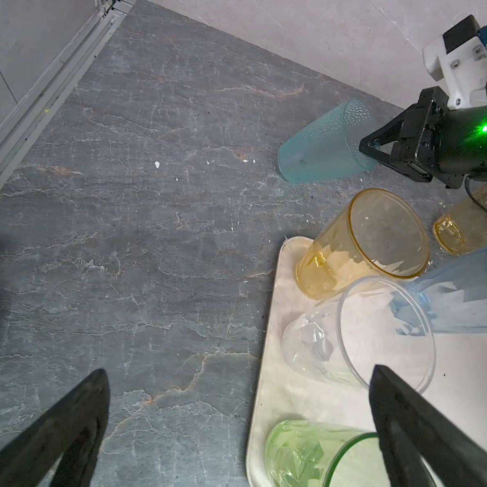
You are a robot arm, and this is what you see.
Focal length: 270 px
To be aimed dead at the beige tray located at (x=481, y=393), I should move in my camera view down.
From the hand's current position, the beige tray is to the right.
Along where the gripper points, the separation between its tips and the beige tray is 7 in.
